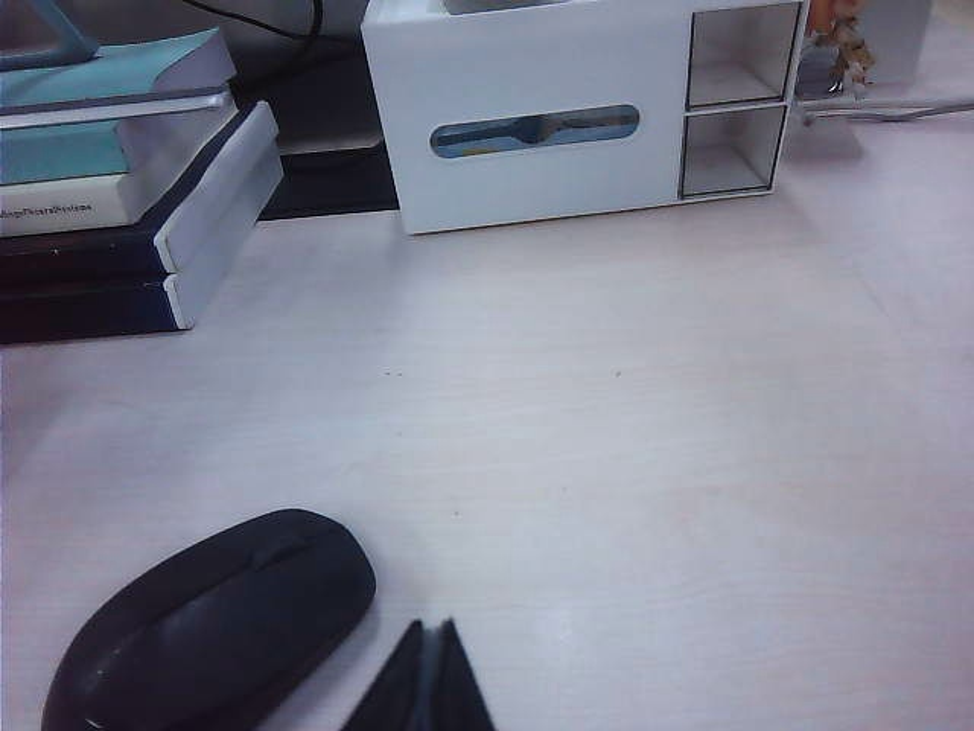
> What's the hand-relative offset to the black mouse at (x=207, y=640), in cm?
7.2 left, 8.5 down and 6.1 forward
